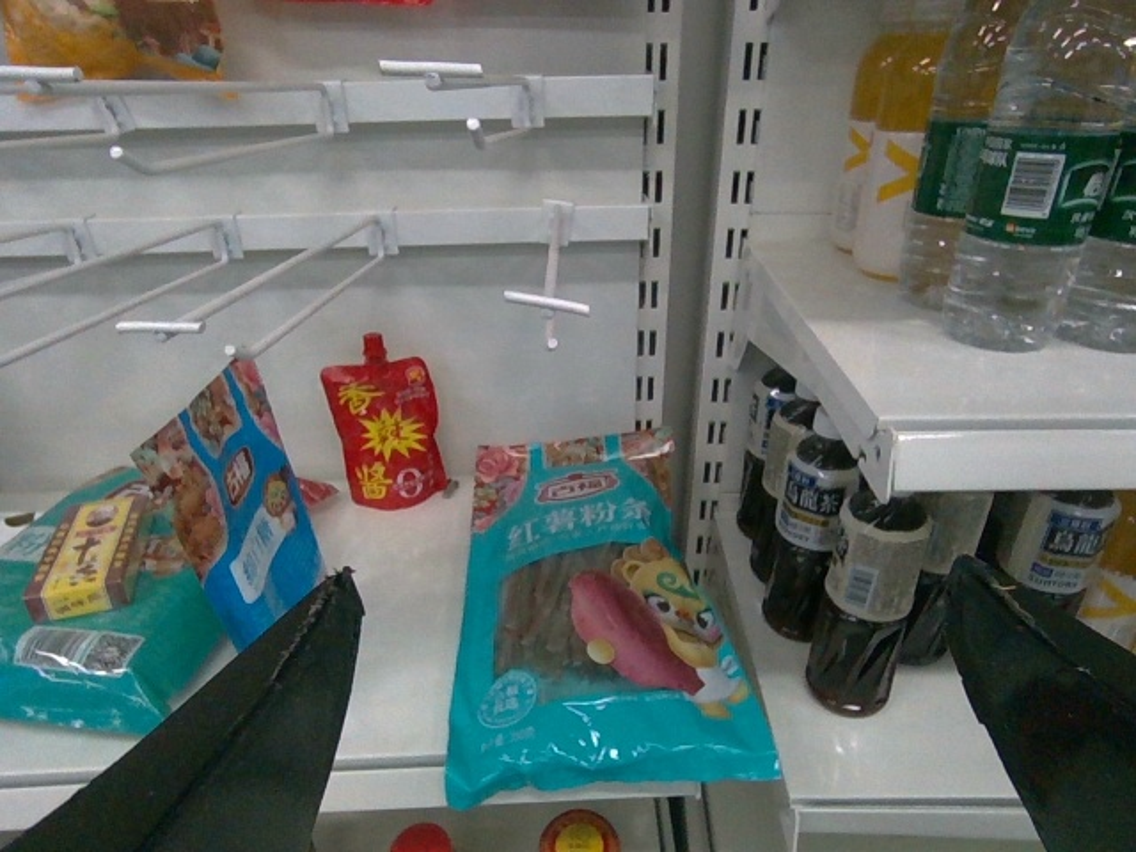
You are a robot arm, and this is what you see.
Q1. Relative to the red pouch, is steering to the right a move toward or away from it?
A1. away from

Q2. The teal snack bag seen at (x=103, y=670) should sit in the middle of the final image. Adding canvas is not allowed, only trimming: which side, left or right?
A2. right

